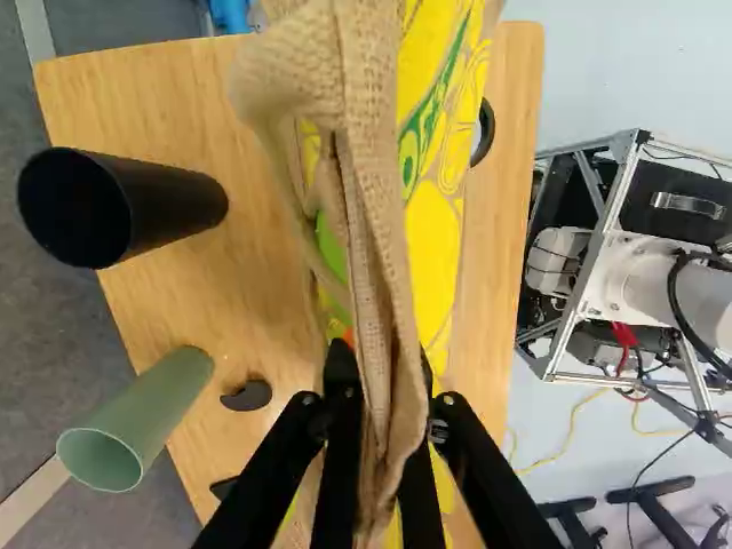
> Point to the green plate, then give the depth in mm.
not in this picture
> Which is nearest the camera out of the point at (289,413) and the point at (150,190)?
the point at (289,413)
> Find the distance between the point at (162,122) and the camera.
323 mm
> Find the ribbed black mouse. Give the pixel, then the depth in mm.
not in this picture
> Locate a green cup and estimate the distance from the camera (mm).
(137,416), 291 mm
